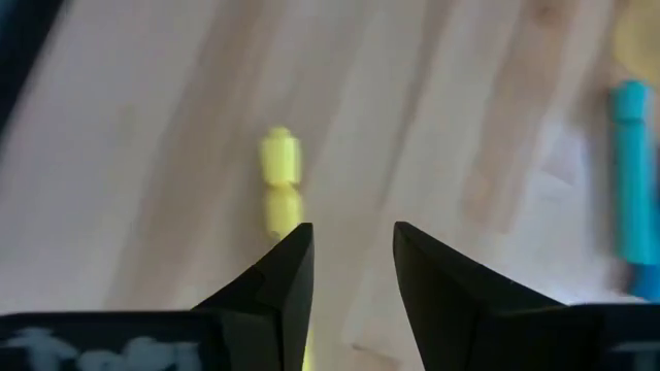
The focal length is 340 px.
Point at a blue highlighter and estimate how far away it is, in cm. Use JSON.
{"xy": [633, 133], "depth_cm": 22.5}
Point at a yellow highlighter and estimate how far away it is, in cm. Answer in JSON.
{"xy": [281, 144], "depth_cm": 17.5}
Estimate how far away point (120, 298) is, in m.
0.166
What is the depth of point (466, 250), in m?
0.206
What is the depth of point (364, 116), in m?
0.192
